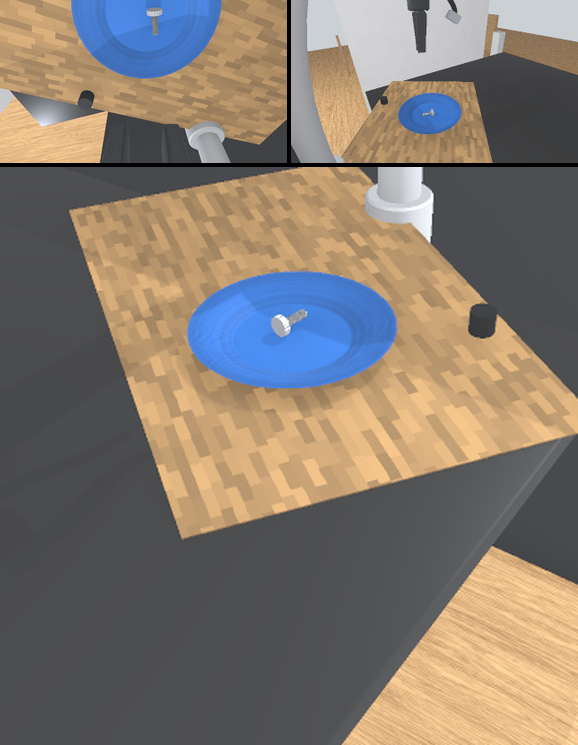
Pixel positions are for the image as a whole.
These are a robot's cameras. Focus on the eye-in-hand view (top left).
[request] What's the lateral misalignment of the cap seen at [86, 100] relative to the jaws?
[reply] 4.5 in left
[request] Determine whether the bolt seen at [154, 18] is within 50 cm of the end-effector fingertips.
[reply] yes
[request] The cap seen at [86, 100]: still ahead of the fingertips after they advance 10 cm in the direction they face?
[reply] yes
